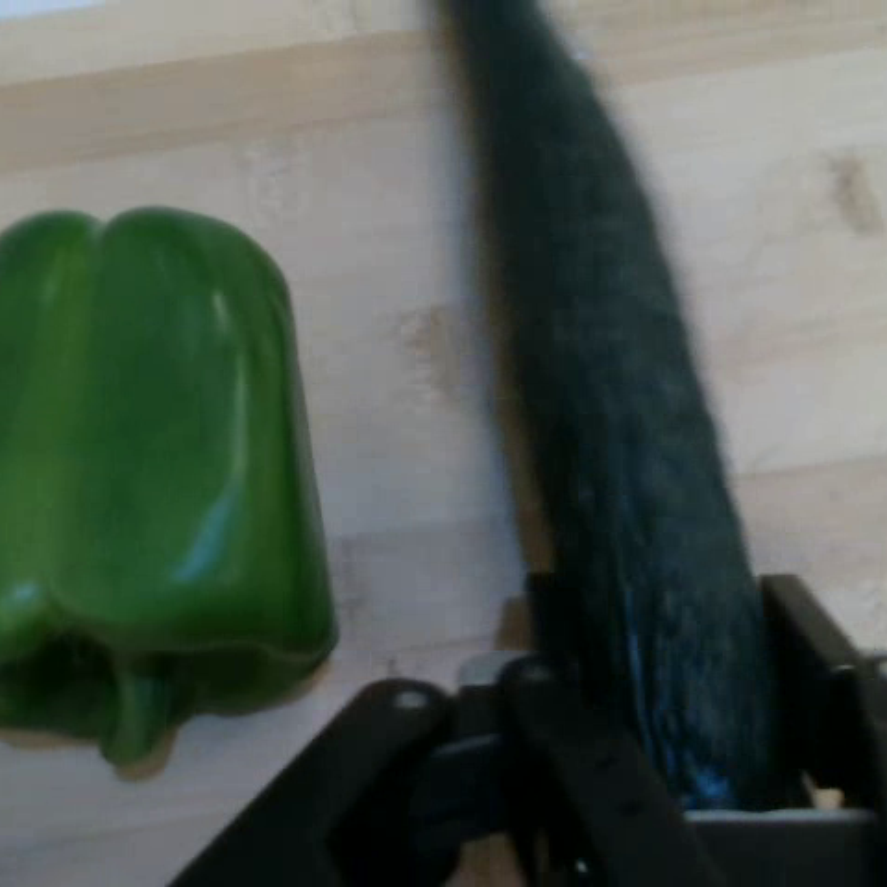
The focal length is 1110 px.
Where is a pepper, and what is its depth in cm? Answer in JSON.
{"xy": [98, 462], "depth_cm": 16.3}
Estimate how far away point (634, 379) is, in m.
0.167
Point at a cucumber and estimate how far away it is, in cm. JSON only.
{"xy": [608, 370], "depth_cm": 16.8}
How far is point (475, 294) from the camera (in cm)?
24.0
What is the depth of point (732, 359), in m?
0.233
